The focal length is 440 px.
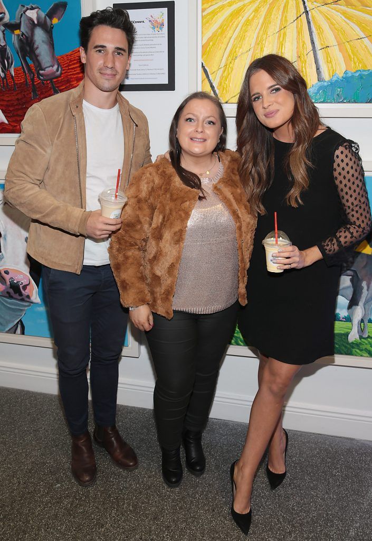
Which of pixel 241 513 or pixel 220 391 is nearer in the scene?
pixel 241 513

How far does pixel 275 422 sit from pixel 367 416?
2.96 ft

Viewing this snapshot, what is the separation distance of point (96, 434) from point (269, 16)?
7.51 ft

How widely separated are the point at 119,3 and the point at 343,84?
118 cm

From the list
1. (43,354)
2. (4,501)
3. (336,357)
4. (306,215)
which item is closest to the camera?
(306,215)

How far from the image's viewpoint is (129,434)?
2559 mm

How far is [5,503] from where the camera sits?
2.04m

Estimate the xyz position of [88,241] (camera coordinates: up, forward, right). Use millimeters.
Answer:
(127, 1958, -430)

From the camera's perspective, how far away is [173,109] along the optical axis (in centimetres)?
231

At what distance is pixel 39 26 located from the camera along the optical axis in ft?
7.54

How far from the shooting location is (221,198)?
1793mm

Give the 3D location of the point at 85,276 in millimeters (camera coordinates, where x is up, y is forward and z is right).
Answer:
(-24, 1961, -444)

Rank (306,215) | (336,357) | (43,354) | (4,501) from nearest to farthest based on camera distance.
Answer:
(306,215) < (4,501) < (336,357) < (43,354)

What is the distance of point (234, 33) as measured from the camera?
7.04 ft

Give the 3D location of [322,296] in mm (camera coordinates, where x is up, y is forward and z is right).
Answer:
(-103, 1784, 546)

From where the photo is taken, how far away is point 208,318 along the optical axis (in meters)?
1.91

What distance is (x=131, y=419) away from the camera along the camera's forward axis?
270 centimetres

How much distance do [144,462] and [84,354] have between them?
70cm

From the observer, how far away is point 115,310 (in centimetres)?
214

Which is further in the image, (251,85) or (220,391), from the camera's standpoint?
(220,391)

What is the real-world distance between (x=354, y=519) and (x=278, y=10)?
7.73 ft

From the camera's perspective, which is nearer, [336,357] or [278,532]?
[278,532]

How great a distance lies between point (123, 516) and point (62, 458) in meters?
0.53
